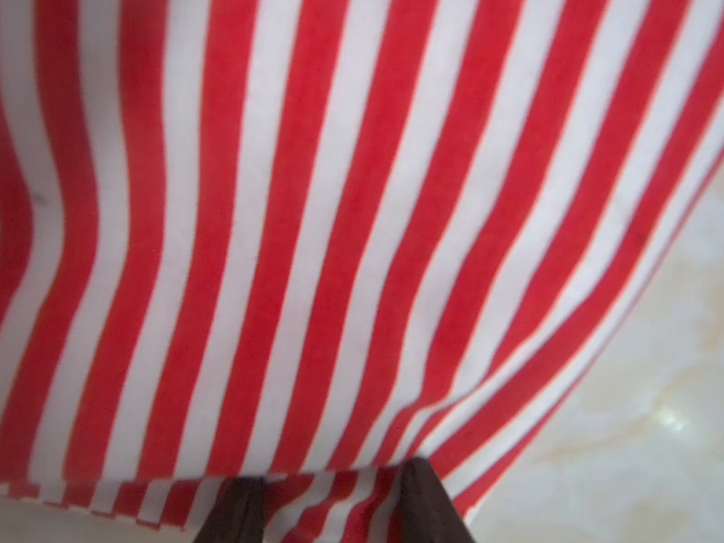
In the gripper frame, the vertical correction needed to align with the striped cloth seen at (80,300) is 4.7 centimetres up.
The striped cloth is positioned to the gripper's left.
